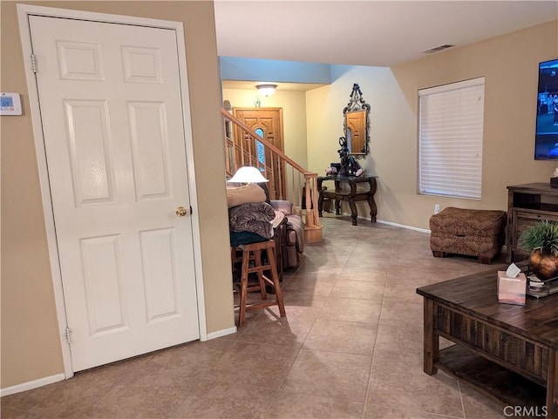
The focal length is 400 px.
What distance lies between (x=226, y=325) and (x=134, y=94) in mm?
1585

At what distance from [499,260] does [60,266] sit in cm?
407

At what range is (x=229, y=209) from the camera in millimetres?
2822

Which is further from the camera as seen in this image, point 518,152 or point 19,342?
point 518,152

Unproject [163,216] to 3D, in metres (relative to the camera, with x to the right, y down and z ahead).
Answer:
(-0.71, 0.04, 2.41)

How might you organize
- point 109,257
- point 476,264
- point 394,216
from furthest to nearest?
point 394,216 > point 476,264 > point 109,257

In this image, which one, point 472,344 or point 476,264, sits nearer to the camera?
point 472,344

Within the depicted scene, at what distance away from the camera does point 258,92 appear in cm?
750

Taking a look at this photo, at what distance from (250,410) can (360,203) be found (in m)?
5.13

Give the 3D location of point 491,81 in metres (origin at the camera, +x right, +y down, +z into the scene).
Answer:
(2.34, -1.42, 4.36)

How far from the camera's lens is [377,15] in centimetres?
338

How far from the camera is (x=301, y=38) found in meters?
4.01

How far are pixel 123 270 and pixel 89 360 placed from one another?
55cm

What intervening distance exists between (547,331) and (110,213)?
221 centimetres

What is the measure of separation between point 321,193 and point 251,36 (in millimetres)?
3467

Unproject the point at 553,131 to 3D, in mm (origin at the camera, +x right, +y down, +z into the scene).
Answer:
(2578, -738, 3715)

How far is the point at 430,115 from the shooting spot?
5.28 metres

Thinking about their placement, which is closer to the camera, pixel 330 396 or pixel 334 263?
pixel 330 396

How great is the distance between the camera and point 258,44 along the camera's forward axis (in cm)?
417

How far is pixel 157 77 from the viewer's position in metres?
2.29

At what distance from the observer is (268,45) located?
13.8 feet

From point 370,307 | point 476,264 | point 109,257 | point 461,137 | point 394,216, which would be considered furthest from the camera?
point 394,216

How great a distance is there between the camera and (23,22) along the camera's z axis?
76.9 inches
